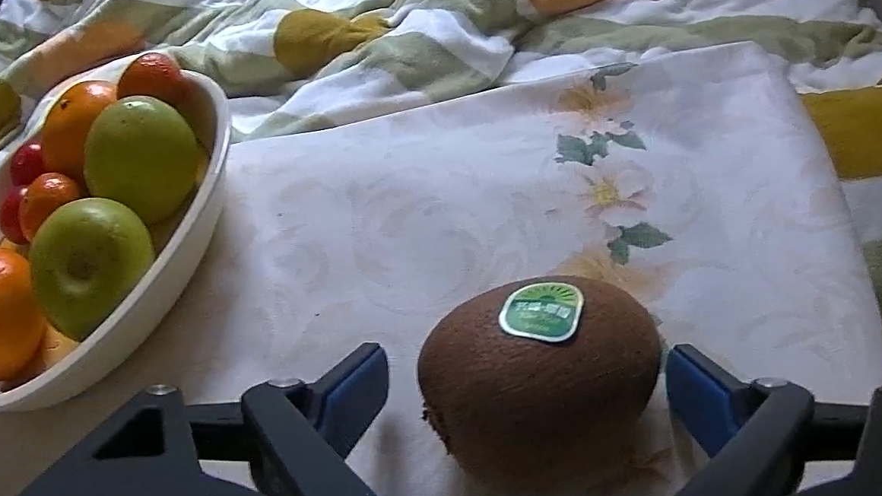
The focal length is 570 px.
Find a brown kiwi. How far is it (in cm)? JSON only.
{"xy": [539, 376], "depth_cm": 11.1}
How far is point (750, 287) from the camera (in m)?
0.17
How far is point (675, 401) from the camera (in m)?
0.12
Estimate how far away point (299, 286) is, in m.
0.19
